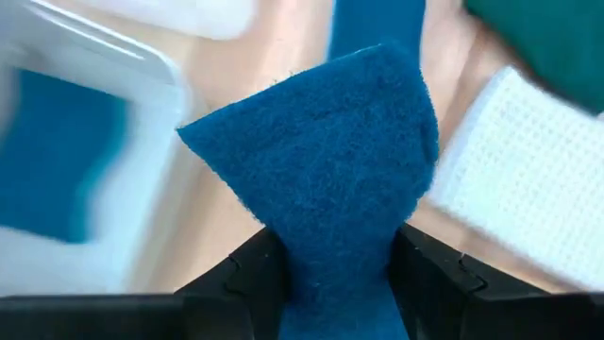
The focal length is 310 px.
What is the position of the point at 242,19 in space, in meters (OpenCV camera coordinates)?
(-0.046, -0.114, 0.224)

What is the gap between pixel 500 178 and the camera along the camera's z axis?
22.3 centimetres

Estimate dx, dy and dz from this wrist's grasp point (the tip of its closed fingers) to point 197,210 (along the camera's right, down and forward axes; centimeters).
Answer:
(-9.5, 1.0, 13.4)

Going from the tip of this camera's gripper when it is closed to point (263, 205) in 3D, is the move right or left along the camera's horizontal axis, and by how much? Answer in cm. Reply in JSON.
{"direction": "left", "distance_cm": 2.1}

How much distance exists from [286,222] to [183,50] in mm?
194

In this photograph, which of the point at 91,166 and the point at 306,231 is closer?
the point at 306,231

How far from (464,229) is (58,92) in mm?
296

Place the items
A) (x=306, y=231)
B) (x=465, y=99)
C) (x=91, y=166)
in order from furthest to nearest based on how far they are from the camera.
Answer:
(x=465, y=99) > (x=91, y=166) > (x=306, y=231)

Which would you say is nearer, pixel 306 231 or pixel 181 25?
pixel 306 231

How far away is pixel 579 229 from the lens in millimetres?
230

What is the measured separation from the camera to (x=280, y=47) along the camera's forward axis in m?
0.23

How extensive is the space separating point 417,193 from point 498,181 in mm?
177

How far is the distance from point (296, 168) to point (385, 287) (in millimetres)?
46

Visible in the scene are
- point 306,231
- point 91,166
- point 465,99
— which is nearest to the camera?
point 306,231

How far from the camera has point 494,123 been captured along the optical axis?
0.717 ft

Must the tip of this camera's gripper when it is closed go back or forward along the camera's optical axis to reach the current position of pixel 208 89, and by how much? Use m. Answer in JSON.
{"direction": "forward", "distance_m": 0.119}

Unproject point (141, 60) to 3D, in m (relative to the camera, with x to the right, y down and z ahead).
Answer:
(-0.115, -0.079, 0.213)

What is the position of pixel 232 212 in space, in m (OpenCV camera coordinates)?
(-0.058, 0.031, 0.245)

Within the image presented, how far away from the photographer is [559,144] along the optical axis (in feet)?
0.73

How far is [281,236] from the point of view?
0.281 feet

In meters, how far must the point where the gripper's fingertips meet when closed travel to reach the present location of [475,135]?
0.16

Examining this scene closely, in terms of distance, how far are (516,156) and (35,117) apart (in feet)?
1.09

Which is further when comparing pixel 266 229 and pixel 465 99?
pixel 465 99

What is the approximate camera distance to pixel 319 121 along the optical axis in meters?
0.08

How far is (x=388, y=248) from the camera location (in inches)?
3.63

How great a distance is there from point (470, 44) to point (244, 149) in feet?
0.75

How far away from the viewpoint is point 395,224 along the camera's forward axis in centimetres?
8.6
